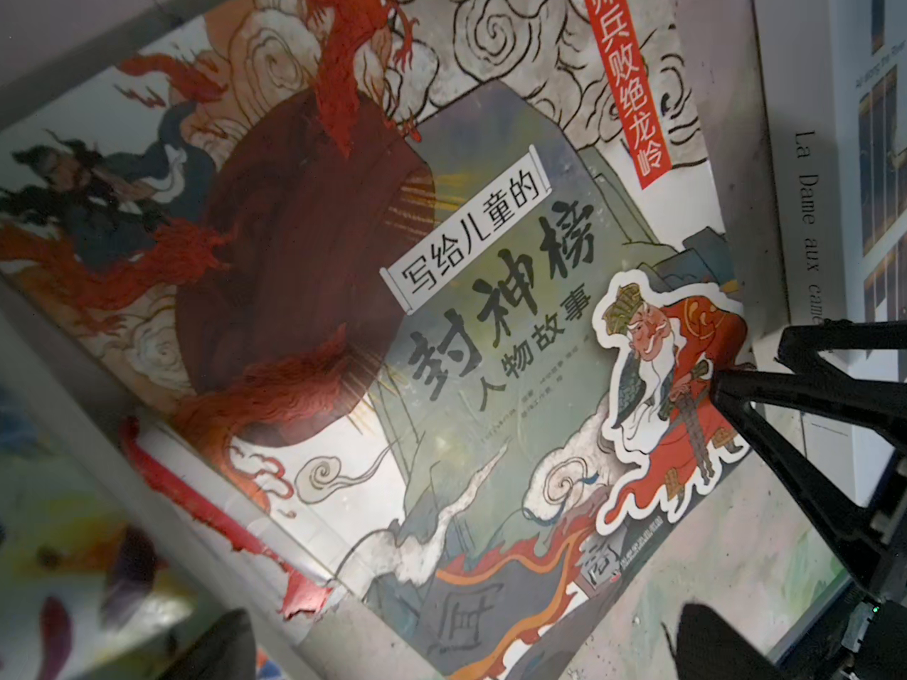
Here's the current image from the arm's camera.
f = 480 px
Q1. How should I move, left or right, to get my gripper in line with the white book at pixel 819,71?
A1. right

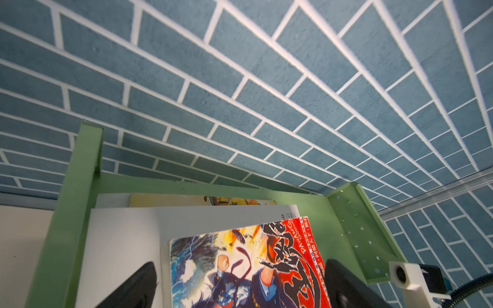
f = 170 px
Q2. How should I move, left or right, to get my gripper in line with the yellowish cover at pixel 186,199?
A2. left

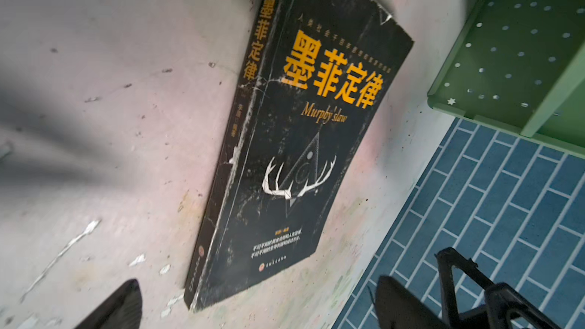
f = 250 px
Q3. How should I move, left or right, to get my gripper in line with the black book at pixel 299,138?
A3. right

